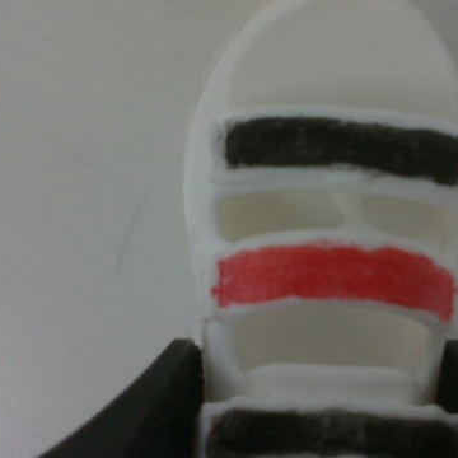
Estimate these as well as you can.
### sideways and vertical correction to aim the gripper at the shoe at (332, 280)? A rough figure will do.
Right by 0 cm; up by 3 cm.

